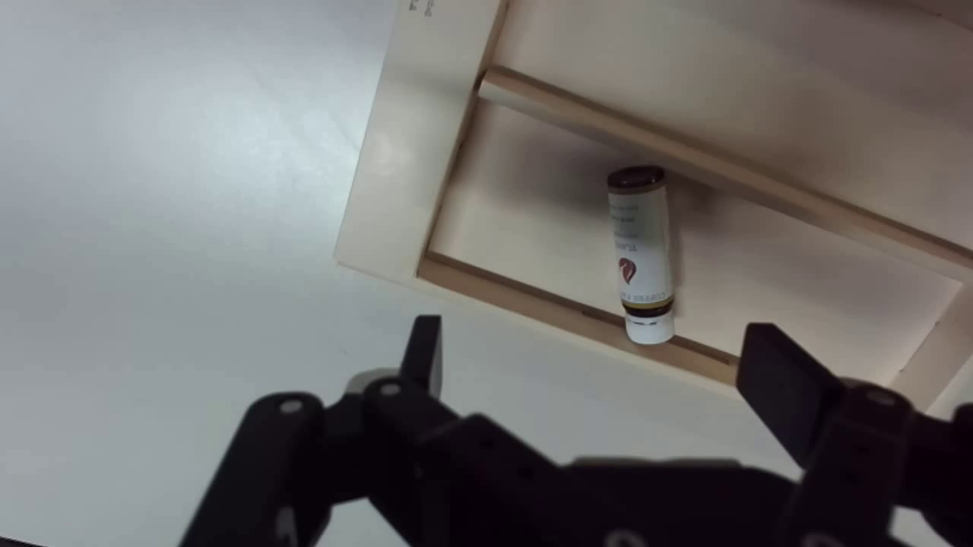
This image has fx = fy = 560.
> I'm about to grab the bottle at (642, 243). How wide is it? Give it in metres.
0.023 m
> Tell me the distance between the divider at (684, 154) and the box at (391, 198). Give it in metres.
0.124 m
> Please, the length of the bottle at (642, 243)? Give it in metres.
0.082 m
